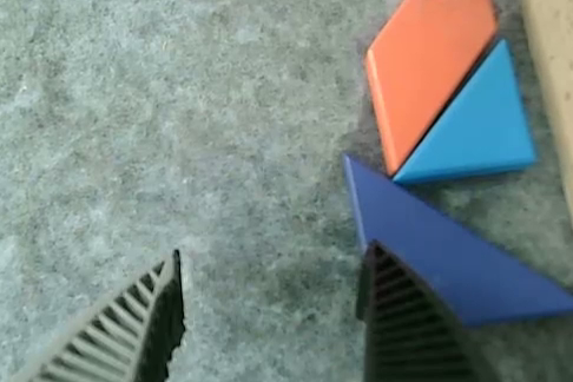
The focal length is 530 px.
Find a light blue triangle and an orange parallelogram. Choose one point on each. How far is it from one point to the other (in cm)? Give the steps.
Light blue triangle: at (478, 126), depth ≈ 13.6 cm
Orange parallelogram: at (433, 43), depth ≈ 14.5 cm
Offset across the image ≈ 2.5 cm
Depth offset = 14.5 − 13.6 = 0.9 cm
Distance = √(offset across the image² + depth offset²) = √(2.5² + 0.9²) = 2.7 cm
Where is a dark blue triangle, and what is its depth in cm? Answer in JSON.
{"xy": [454, 261], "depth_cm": 13.0}
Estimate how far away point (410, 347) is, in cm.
9.3
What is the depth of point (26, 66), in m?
0.186
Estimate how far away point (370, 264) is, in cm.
11.8
